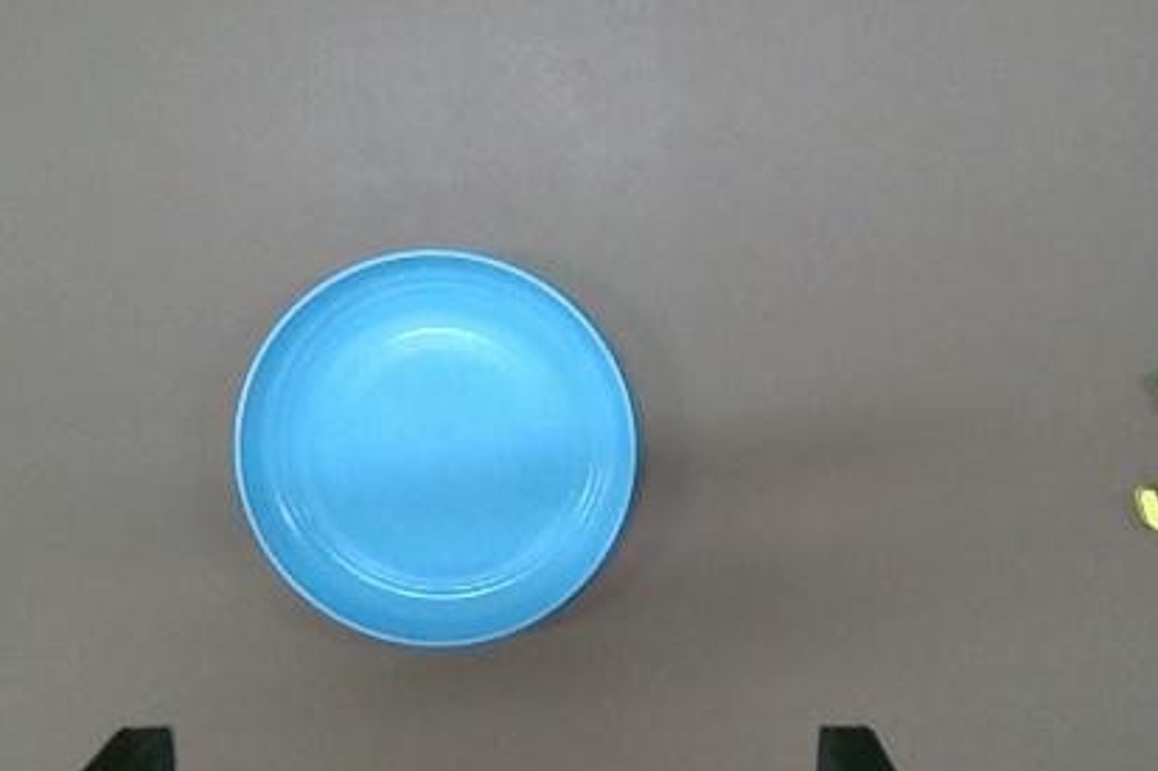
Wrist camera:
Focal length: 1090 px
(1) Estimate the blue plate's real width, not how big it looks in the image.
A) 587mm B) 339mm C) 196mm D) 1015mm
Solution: C
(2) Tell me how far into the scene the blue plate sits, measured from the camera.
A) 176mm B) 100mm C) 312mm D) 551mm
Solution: D
